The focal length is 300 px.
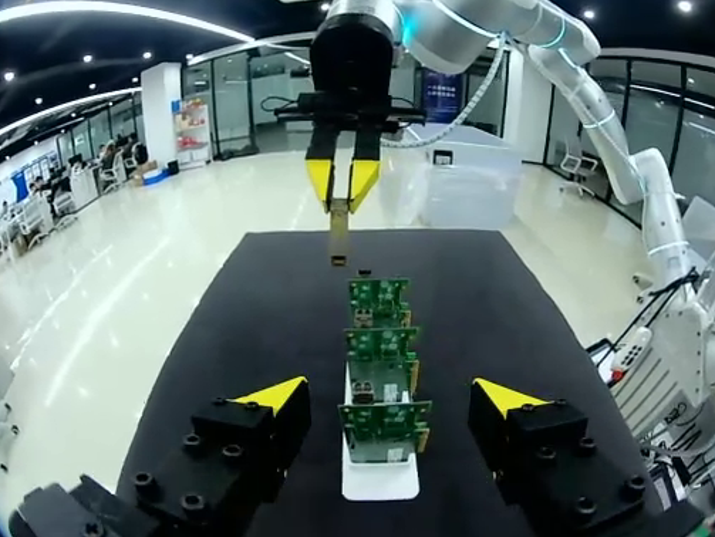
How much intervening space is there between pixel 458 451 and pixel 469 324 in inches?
8.91

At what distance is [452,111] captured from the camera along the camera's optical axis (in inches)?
169.32

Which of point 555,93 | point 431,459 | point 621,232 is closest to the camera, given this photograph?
point 431,459

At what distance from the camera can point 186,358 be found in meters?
0.41

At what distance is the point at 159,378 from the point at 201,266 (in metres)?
2.02

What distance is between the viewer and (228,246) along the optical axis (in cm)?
238.8

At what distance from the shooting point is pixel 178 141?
15.848 feet

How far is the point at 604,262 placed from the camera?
2024mm

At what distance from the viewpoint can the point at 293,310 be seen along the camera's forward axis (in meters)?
0.51

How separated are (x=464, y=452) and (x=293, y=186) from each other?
3607mm

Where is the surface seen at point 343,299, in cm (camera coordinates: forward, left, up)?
(53.3, 2.6, -5.4)

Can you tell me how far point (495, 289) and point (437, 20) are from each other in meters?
0.48

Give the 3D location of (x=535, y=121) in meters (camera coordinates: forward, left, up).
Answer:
(4.306, -3.165, 2.761)

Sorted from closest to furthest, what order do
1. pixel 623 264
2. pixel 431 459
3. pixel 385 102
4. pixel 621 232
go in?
pixel 385 102
pixel 431 459
pixel 623 264
pixel 621 232

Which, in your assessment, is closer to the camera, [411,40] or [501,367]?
[411,40]

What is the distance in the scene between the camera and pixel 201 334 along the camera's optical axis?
17.96 inches

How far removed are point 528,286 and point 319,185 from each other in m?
0.50

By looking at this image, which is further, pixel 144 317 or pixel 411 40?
pixel 144 317

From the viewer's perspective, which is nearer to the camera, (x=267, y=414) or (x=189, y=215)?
(x=267, y=414)

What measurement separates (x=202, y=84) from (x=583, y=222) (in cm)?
689.5

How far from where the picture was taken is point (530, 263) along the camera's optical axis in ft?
6.70

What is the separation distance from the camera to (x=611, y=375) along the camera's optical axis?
0.51m

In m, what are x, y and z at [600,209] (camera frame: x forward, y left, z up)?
(3.190, -3.443, 0.882)
